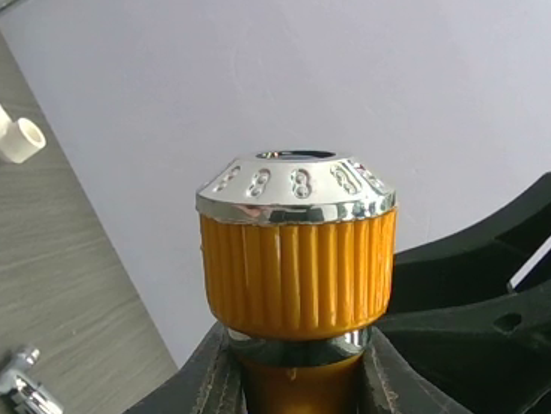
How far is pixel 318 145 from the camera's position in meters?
0.74

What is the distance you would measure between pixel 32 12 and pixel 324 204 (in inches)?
31.85

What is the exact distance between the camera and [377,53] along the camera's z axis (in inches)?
28.65

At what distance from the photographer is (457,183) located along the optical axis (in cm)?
71.4

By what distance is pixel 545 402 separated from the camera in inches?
7.87

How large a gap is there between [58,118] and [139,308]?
27.2cm

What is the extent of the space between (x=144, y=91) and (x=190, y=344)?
33.3 centimetres

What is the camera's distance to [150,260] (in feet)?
2.56

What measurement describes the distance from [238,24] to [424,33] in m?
0.23

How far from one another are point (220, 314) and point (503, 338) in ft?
0.41

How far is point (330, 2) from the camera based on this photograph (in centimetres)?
73.6

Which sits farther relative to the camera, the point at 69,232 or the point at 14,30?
the point at 14,30

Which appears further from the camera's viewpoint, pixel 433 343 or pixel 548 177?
pixel 548 177

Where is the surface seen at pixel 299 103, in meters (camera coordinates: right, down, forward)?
(0.031, -0.127, 0.745)

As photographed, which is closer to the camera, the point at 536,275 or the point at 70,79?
the point at 536,275

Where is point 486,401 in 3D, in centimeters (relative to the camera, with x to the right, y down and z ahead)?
(7.7, 7.1, 20.5)

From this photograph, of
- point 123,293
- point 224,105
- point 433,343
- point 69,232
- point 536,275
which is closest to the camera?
point 433,343

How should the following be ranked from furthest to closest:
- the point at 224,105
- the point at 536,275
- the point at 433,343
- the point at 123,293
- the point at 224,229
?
the point at 224,105 → the point at 123,293 → the point at 536,275 → the point at 433,343 → the point at 224,229

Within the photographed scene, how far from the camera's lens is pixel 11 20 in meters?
0.80

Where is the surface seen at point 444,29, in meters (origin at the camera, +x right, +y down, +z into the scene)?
(0.203, -0.212, 0.713)

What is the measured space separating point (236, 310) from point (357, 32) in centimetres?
67.6

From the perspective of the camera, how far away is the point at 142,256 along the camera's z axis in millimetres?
780

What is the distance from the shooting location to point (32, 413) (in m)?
0.45
